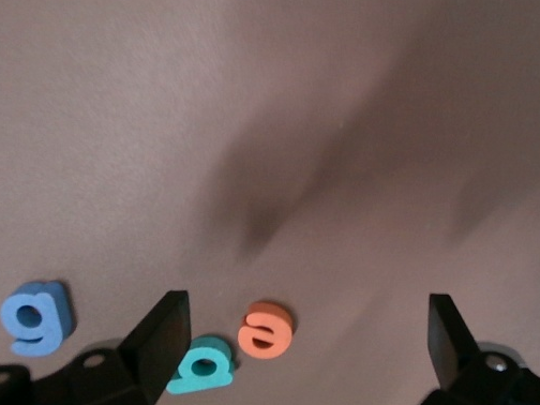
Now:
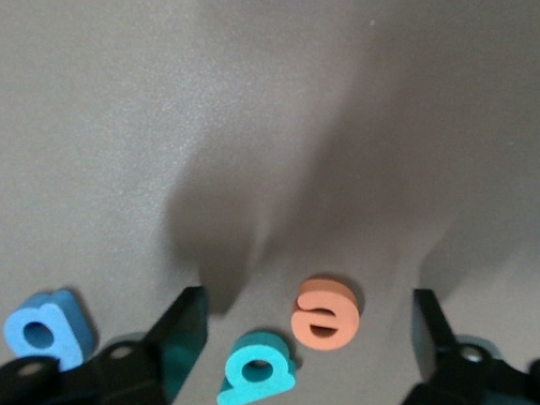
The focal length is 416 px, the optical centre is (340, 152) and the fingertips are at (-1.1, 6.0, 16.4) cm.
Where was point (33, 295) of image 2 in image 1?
[30, 282]
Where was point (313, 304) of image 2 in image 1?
[257, 322]
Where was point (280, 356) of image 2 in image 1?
[224, 358]
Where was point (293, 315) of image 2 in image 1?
[240, 328]
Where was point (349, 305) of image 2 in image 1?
[285, 326]
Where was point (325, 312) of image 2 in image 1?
[265, 329]
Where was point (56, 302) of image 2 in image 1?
[48, 292]
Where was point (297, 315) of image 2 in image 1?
[244, 329]
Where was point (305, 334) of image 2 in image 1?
[248, 344]
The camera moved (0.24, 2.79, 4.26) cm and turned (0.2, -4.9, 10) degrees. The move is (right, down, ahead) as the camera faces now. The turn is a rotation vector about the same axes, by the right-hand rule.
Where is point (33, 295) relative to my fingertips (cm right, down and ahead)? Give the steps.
Same point in image 1: (30, 282)
Lens distortion: small
Corrected for the turn = (30, 282) rotated by (-0.2, 4.9, -10) degrees = (107, 323)
Parallax in x = 107 − 33 = 74 px
Pixels from centre = 107 − 340 = -233 px
Depth = (focal length × move right − pixels from centre × move ahead) ÷ parallax = (416 × 0.24 − (-233) × 4.26) ÷ 74 = (99.84 − (-992.58)) ÷ 74 = 1092.42 ÷ 74 = 14.8 cm
Right of the camera ≈ -11.1 cm
Down from the camera ≈ 5.1 cm
From the fingertips = (right, down, depth) − fingertips = (-11.1, 5.1, 14.8) − (-1.1, 6.0, 16.4) = (-10.0, -0.9, -1.6) cm
Between the fingers? no
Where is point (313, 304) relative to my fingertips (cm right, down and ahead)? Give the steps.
Same point in image 1: (257, 322)
Lens distortion: small
Corrected for the turn = (257, 322) rotated by (-0.2, 4.9, -10) degrees = (324, 331)
Parallax in y = 331 − 304 = 27 px
Pixels from centre = 331 − 152 = 179 px
Depth = (focal length × move down − pixels from centre × move ahead) ÷ parallax = (416 × 2.79 − 179 × 4.26) ÷ 27 = (1160.64 − 762.54) ÷ 27 = 398.1 ÷ 27 = 14.7 cm
Right of the camera = (x − centre x) × depth ÷ focal length = (313 − 340) × 14.7 ÷ 416 = -1.0 cm
Down from the camera = (y − centre y) × depth ÷ focal length = (304 − 152) × 14.7 ÷ 416 = 5.4 cm
From the fingertips = (right, down, depth) − fingertips = (-1.0, 5.4, 14.7) − (-1.1, 6.0, 16.4) = (0.1, -0.6, -1.7) cm
Between the fingers? yes
